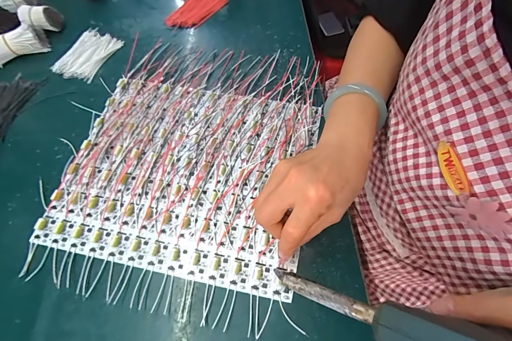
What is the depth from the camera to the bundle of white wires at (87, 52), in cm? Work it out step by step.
Opposite edges: (109, 33), (67, 78)
Real span across the line of sight ≈ 9.3 cm
Apparent span = sqrt((109 - 67)^2 + (78 - 33)^2) = 62 px
Focal length ≈ 280 px
Distance = focal length * real span / apparent span = 280 * 9.3 / 62 = 42.0 cm
